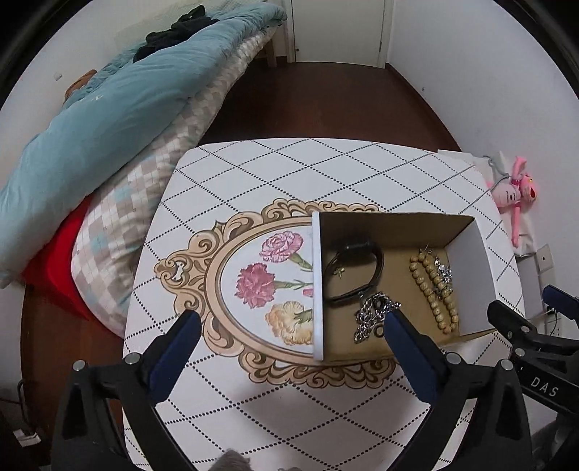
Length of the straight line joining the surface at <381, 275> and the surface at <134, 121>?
44 cm
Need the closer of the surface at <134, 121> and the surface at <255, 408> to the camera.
the surface at <255, 408>
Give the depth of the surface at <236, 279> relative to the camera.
24 cm
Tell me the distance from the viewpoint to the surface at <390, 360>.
19 cm
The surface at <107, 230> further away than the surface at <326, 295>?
yep
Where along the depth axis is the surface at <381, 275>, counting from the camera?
23 cm
